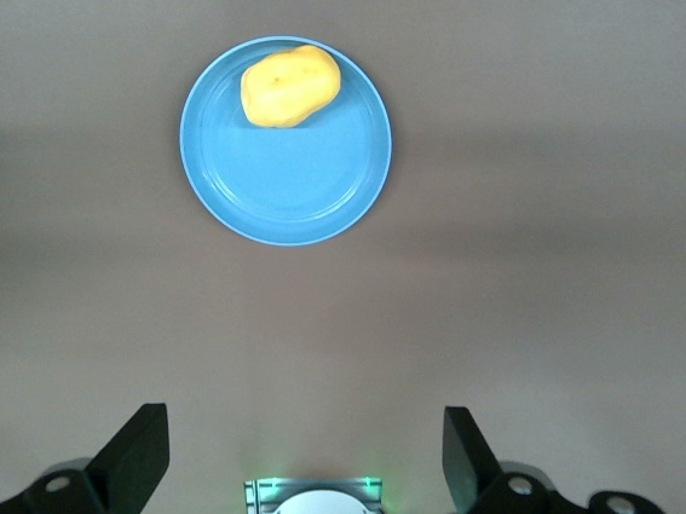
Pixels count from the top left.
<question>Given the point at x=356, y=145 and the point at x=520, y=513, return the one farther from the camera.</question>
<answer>The point at x=356, y=145.</answer>
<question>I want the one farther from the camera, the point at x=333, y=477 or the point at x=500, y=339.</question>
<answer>The point at x=333, y=477.</answer>
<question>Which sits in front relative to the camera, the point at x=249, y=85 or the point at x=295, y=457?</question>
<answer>The point at x=249, y=85.</answer>
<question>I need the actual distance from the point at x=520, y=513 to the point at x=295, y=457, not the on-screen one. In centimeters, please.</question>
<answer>About 60.2cm.</answer>
